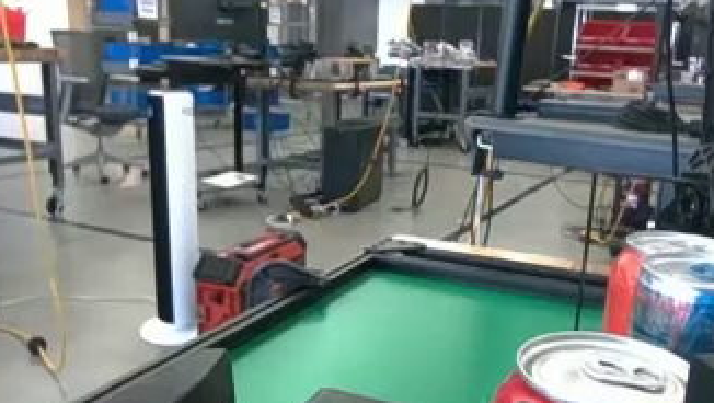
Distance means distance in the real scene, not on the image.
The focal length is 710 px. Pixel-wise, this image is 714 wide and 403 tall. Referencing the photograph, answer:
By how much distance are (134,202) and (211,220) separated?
0.62 m

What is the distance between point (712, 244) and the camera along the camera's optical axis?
0.28 metres

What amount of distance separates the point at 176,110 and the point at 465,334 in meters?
1.79

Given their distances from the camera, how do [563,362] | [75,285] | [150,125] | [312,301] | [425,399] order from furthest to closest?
[75,285] > [150,125] > [312,301] > [425,399] > [563,362]

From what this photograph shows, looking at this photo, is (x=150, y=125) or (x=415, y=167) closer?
(x=150, y=125)

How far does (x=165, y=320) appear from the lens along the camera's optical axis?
2.45m

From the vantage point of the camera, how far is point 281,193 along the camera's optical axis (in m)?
4.36

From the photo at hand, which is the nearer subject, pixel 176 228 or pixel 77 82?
pixel 176 228

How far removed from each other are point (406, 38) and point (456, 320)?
4.29 metres

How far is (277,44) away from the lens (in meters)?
4.47

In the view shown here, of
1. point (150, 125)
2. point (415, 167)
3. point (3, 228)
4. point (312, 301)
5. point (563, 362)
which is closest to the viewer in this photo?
point (563, 362)

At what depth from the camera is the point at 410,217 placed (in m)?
3.86

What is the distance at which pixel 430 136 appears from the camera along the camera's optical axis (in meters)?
4.96

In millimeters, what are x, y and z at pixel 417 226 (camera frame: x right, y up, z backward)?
(320, -136, -3718)

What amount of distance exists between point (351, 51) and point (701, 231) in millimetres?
4258

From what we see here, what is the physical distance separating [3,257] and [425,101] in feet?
9.14

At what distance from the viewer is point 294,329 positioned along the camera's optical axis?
676mm

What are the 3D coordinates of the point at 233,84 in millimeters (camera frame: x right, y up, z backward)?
(-710, 671, -4224)

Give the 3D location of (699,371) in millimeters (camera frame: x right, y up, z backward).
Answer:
(51, -25, -102)

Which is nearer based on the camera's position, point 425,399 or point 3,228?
point 425,399

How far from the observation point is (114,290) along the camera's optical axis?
2834 millimetres

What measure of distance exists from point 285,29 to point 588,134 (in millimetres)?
4037

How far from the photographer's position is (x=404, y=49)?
15.543 feet
